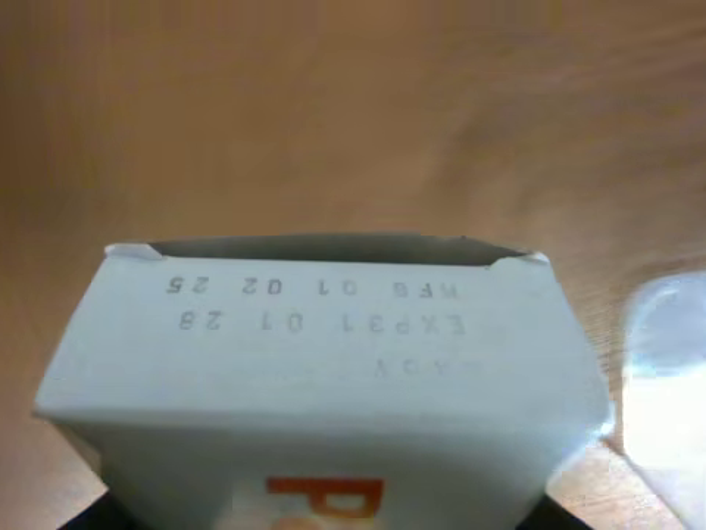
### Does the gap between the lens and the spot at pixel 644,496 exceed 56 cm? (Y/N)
N

